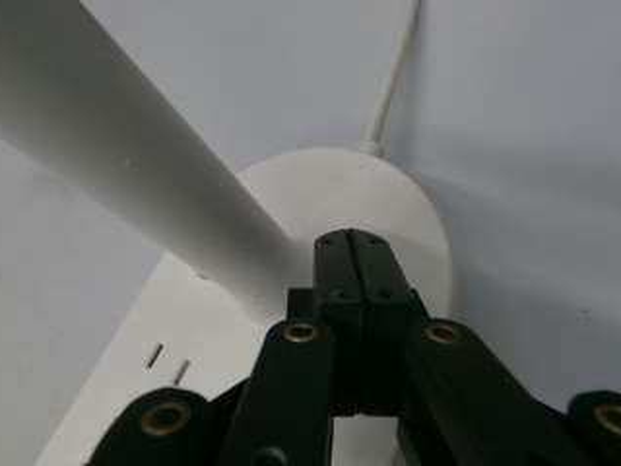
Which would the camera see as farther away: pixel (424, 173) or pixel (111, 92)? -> Pixel (424, 173).
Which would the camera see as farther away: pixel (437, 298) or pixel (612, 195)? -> Pixel (612, 195).
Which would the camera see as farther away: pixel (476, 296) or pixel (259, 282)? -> Pixel (476, 296).
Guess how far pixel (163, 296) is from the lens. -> Roughly 14 cm.
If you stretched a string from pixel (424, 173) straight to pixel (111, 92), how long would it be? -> Roughly 12 cm.
